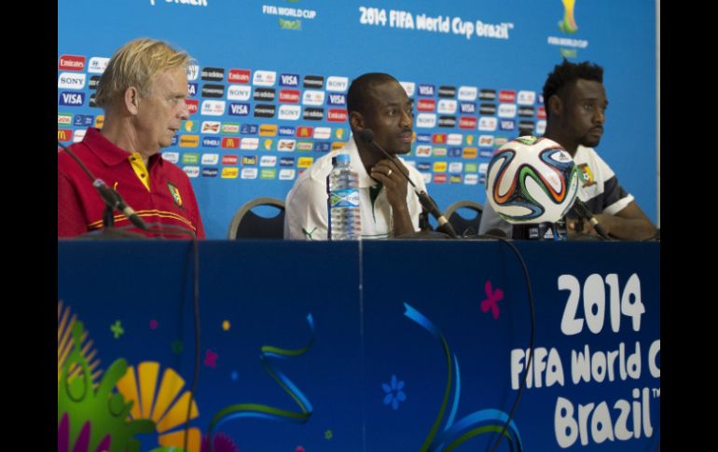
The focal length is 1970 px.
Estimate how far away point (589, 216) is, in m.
5.441
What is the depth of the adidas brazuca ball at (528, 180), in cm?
504.7
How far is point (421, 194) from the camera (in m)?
4.687
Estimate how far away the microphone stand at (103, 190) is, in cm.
349.8
